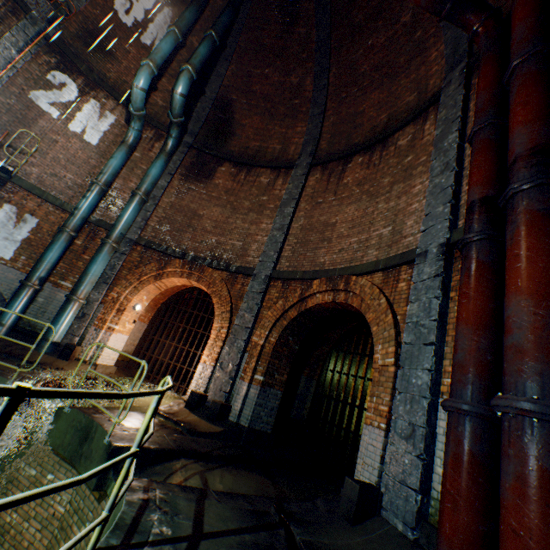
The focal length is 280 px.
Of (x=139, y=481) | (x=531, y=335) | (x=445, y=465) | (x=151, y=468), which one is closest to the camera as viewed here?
(x=531, y=335)

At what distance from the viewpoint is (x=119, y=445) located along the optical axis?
4469mm

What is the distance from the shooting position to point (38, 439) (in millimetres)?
5457

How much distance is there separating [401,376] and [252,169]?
400 inches

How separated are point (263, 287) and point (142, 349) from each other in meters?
7.25

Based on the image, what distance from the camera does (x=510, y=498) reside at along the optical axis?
1.93m

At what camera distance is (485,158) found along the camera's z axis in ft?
12.9

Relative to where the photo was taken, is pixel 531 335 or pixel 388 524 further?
pixel 388 524

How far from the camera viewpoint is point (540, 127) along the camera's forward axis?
2.97 metres

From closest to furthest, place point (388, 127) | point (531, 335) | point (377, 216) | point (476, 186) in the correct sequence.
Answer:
1. point (531, 335)
2. point (476, 186)
3. point (377, 216)
4. point (388, 127)

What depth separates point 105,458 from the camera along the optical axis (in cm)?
433

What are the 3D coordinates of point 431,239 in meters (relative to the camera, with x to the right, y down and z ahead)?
(2.91, -0.66, 5.09)

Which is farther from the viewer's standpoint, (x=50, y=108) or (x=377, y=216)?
(x=50, y=108)

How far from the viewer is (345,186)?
9227mm

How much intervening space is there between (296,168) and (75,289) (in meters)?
8.96

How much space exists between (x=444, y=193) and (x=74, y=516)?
8668 mm

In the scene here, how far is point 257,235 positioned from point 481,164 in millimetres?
7330

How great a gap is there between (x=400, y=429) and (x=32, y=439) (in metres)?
6.92

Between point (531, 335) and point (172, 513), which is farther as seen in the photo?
point (172, 513)

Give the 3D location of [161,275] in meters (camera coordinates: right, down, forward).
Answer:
(-4.20, 0.02, 10.15)

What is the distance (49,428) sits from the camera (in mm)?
5199

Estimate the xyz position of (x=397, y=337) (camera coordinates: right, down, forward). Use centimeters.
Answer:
(224, 114, 503)

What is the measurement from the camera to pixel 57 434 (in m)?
5.10
